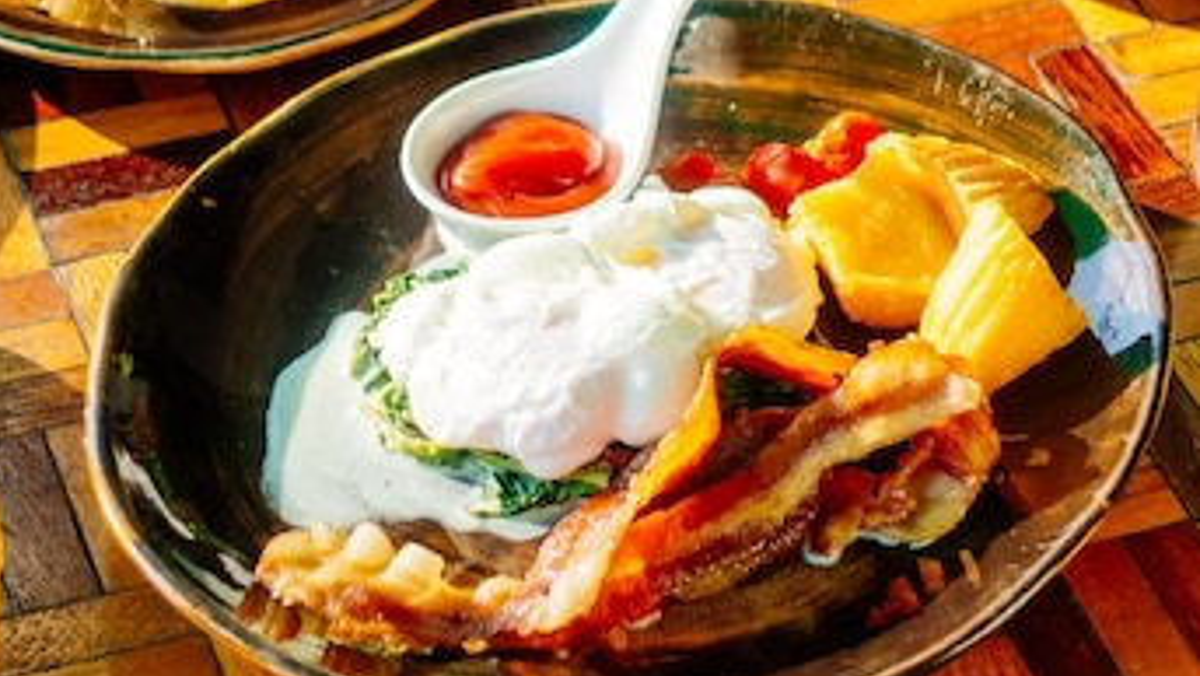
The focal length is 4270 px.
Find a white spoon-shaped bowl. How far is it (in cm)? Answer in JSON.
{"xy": [568, 92], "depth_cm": 119.0}
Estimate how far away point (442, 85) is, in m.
1.202
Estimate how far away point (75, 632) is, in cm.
107.5
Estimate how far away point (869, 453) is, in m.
1.072
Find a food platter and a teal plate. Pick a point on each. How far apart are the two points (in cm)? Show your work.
Food platter: pixel (362, 229), depth ≈ 116.9 cm
Teal plate: pixel (120, 22), depth ≈ 124.3 cm
Offset across the image ≈ 9.3 cm
Depth offset = 124.3 - 116.9 = 7.4 cm
Total distance = √(offset across the image² + depth offset²) = √(9.3² + 7.4²) = 11.9 cm
